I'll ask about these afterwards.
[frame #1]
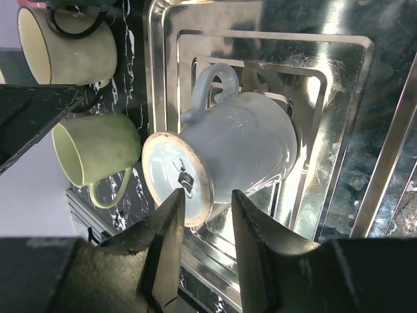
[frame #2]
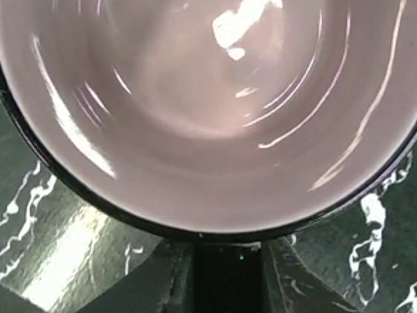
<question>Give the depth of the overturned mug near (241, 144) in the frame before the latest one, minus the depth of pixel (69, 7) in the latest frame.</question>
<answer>4.4 cm</answer>
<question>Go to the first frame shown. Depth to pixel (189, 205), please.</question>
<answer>16.1 cm</answer>
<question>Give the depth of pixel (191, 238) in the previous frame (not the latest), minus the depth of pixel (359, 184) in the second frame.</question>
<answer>23.2 cm</answer>
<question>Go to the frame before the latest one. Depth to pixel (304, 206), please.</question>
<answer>21.6 cm</answer>
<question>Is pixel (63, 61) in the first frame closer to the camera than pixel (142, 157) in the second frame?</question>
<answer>No</answer>
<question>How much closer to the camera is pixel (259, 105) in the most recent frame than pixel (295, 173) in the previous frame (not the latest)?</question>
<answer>7.1 cm</answer>
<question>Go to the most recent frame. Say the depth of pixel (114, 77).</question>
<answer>13.7 cm</answer>
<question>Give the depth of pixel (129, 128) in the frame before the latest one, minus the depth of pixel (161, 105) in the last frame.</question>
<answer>20.3 cm</answer>
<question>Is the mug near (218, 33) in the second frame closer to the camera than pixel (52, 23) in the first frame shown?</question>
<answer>Yes</answer>
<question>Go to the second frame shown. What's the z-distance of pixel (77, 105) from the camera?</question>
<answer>12.5 cm</answer>
